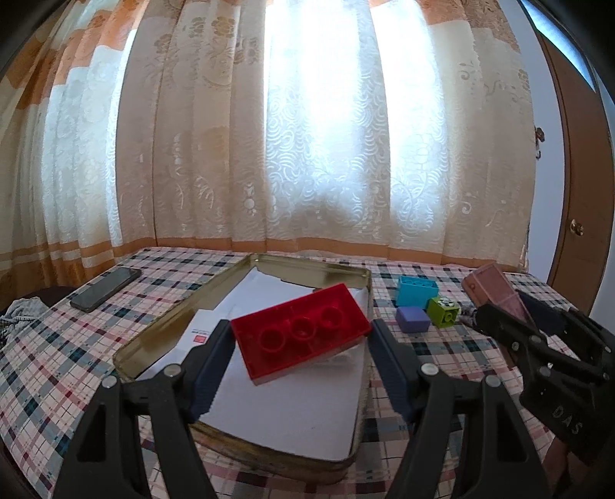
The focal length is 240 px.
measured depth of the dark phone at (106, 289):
12.2 inches
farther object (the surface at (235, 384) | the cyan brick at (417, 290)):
The cyan brick at (417, 290)
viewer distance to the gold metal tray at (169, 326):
8.3 inches
